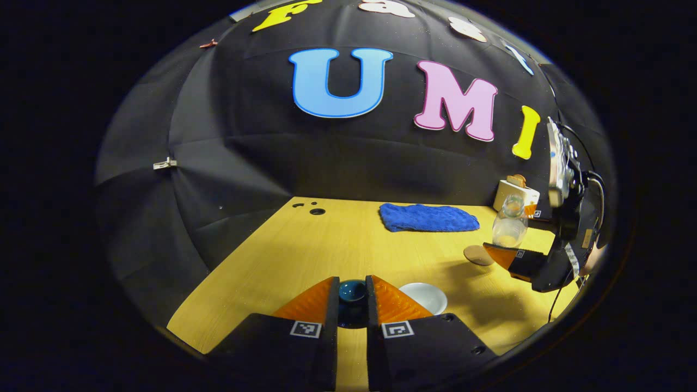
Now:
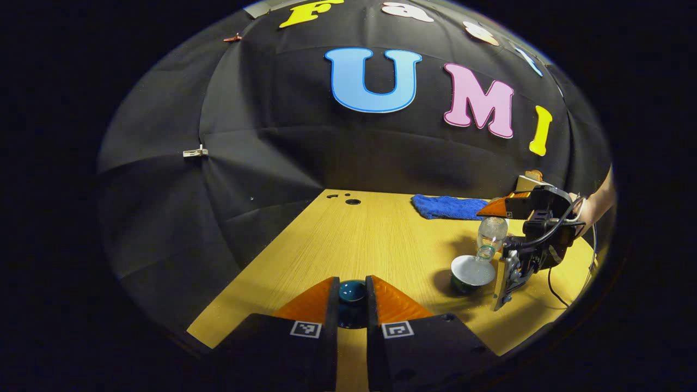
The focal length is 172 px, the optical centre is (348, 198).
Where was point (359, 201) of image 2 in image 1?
[324, 211]
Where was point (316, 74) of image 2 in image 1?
[279, 78]
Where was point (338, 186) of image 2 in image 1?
[307, 194]
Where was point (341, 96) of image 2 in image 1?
[302, 101]
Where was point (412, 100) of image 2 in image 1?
[379, 102]
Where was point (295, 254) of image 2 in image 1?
[248, 269]
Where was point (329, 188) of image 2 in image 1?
[297, 195]
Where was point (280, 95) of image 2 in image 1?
[245, 102]
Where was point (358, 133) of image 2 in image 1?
[322, 140]
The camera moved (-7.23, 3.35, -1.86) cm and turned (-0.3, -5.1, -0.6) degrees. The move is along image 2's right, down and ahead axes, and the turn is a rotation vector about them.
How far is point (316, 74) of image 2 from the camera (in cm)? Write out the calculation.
In image 1: (279, 78)
Lens distortion: too large to triangulate
Depth by eye ≈ 44.1 cm
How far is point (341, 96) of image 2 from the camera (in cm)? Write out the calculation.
In image 1: (302, 101)
Lens distortion: too large to triangulate
Depth by eye ≈ 48.1 cm
